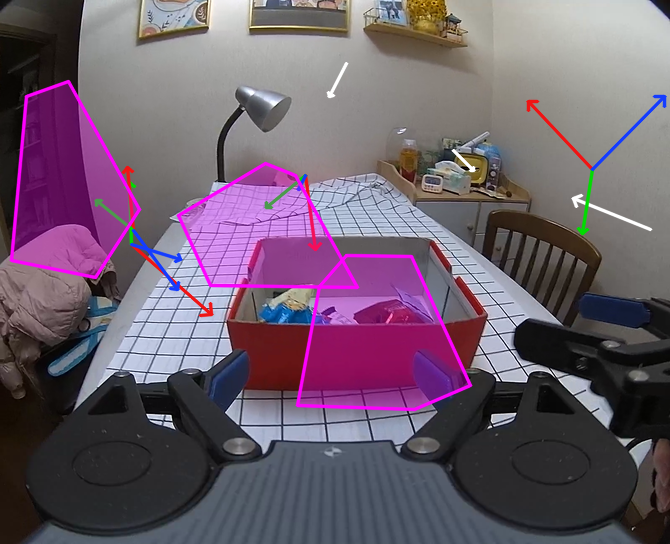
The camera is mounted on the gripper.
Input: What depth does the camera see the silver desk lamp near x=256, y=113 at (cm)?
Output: approx. 84.5 cm
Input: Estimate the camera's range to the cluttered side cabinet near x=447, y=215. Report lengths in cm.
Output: approx. 108.1 cm
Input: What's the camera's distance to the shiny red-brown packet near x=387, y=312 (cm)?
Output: approx. 41.3 cm
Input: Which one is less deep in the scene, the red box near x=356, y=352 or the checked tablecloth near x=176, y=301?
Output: the red box
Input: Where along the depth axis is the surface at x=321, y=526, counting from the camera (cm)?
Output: approx. 3.9 cm
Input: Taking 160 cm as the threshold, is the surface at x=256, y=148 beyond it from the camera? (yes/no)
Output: no
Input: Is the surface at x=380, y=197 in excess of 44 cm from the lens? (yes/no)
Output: yes
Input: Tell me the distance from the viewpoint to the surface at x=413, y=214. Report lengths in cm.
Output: approx. 93.6 cm
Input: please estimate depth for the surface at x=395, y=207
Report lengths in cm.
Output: approx. 97.8 cm
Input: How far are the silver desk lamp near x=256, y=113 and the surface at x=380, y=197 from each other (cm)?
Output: approx. 49.2 cm
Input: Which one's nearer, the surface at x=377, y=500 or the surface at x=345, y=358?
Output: the surface at x=377, y=500
